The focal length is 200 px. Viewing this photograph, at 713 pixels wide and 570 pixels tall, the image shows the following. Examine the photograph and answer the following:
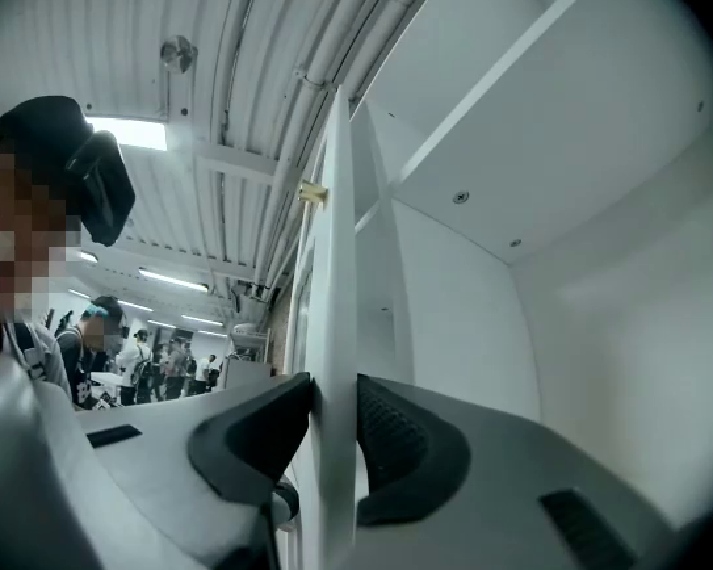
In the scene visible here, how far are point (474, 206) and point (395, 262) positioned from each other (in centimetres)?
10.5

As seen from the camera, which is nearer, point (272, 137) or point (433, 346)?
point (433, 346)

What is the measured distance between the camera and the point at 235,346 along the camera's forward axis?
2.673m

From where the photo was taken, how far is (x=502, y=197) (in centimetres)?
15.7

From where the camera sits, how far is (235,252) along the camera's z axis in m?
2.487

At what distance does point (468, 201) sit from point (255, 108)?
1.560 metres

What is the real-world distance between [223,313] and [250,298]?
1171 mm

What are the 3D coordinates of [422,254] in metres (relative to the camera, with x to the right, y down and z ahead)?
(0.052, -0.024, 0.154)

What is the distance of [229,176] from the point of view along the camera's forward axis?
140.6 centimetres

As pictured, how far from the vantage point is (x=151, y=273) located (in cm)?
231.2

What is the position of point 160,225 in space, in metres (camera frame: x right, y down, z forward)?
(-2.501, -0.760, 1.786)

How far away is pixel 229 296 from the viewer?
3583 millimetres

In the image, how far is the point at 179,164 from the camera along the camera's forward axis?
46.28 inches

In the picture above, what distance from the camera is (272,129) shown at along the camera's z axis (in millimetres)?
1108

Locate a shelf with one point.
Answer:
(531,133)

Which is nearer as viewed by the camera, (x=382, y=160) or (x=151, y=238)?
(x=382, y=160)

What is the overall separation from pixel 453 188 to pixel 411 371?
148 mm

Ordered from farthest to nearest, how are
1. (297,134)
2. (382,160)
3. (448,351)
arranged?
(297,134) → (382,160) → (448,351)
